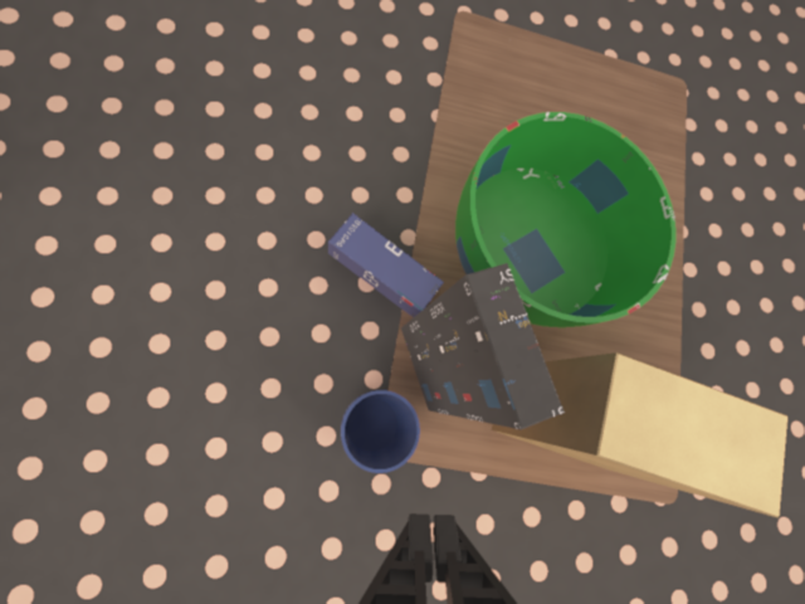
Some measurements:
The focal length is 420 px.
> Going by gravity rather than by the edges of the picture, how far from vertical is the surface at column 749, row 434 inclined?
90 degrees.
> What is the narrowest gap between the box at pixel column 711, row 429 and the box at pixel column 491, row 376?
3.8 cm.
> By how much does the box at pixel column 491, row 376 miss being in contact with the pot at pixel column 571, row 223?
4.4 cm.
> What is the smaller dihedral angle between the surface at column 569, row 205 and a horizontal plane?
0 degrees.
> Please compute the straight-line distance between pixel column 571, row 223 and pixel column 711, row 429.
22.6 cm.
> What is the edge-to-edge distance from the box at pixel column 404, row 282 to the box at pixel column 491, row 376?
0.4 cm.
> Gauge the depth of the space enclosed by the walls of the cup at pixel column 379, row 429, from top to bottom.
5.8 cm.
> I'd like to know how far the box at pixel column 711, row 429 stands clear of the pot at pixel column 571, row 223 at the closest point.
3.3 cm.
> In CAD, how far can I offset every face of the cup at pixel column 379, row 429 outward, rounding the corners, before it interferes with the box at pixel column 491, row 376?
2.1 cm.
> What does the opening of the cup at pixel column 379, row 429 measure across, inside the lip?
4.8 cm.
